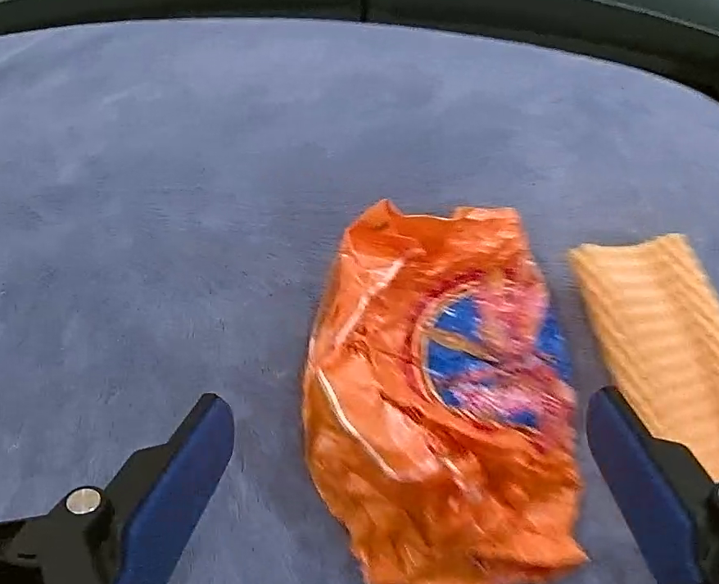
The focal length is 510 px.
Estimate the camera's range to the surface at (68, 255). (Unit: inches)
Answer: around 7.4 inches
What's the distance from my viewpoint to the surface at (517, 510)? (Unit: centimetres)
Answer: around 13.4 centimetres
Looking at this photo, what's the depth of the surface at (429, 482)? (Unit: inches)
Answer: around 4.9 inches
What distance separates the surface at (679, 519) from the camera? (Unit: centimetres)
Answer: around 6.5 centimetres
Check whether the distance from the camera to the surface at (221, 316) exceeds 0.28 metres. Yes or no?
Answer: no
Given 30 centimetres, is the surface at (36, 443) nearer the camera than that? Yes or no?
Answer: yes
